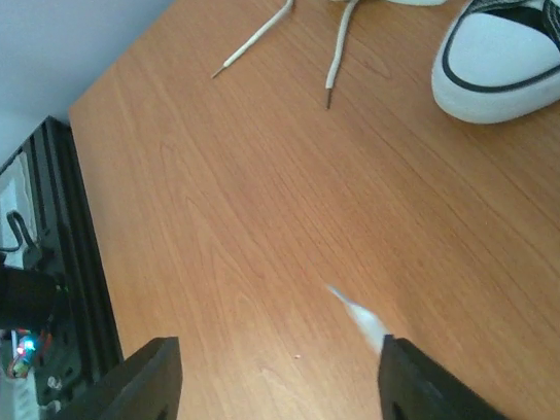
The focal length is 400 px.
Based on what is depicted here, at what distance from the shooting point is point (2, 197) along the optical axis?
0.587 meters

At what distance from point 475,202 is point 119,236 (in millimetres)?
333

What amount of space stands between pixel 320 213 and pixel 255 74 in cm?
16.8

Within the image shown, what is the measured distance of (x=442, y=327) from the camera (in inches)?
9.39

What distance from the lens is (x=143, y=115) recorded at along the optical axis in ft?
1.521

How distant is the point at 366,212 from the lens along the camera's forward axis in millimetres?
287

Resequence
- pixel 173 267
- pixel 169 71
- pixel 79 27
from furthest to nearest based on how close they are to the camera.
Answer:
pixel 79 27
pixel 169 71
pixel 173 267

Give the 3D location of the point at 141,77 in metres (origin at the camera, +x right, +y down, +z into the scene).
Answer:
(-0.170, -0.162, 0.492)

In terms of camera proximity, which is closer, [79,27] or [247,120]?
[247,120]

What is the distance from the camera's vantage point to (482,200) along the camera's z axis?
25.1 centimetres

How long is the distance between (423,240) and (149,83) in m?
0.371

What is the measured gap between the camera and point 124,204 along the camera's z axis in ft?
1.411

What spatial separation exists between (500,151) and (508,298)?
91mm

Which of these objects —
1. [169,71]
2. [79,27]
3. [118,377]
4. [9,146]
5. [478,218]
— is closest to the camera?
[118,377]

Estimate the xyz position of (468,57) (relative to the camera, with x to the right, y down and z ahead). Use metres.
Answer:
(0.114, -0.093, 0.245)

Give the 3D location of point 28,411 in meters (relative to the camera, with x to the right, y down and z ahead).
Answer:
(-0.256, 0.205, 0.400)

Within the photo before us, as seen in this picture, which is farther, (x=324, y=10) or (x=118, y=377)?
(x=324, y=10)

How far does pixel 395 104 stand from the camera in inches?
11.94

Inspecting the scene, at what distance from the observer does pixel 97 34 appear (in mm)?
544

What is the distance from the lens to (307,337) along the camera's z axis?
0.279 m

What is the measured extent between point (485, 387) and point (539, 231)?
93 millimetres

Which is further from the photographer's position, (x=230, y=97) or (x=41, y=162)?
(x=41, y=162)

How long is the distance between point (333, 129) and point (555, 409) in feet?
0.746
